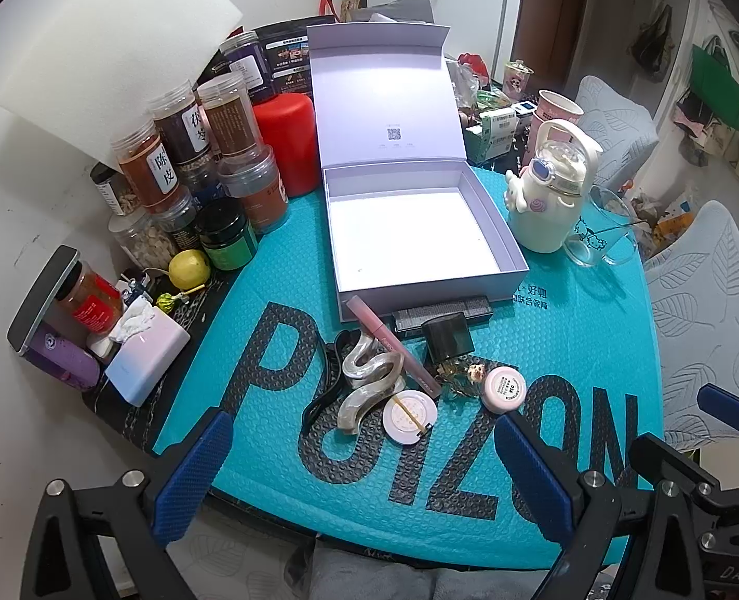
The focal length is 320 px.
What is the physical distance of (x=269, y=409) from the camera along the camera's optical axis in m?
0.305

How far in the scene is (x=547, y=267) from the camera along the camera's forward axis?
41.2cm

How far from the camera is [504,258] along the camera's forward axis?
0.387 m

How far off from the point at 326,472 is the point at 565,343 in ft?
1.048

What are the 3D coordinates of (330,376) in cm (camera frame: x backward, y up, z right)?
(-32.0, -7.9, -4.0)

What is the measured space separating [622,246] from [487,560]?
54.1 cm

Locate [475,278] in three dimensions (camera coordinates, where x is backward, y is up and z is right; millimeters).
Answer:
(-333, 24, 115)

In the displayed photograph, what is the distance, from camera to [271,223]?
1.416 ft

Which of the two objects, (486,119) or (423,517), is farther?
(486,119)

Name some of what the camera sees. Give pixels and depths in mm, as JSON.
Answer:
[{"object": "small charm", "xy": [469, 375], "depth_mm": 297}, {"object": "teal mat", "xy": [596, 330], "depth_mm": 357}, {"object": "wavy clip", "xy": [370, 382], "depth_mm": 303}]

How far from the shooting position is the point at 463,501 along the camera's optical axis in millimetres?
254

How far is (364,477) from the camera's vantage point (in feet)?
0.884

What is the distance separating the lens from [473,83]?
0.502 m

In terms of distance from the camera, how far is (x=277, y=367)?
0.332m

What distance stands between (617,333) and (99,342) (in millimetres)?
722

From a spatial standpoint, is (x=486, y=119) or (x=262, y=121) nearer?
(x=262, y=121)

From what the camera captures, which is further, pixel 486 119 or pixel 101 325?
pixel 486 119

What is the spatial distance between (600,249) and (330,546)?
20.01 inches
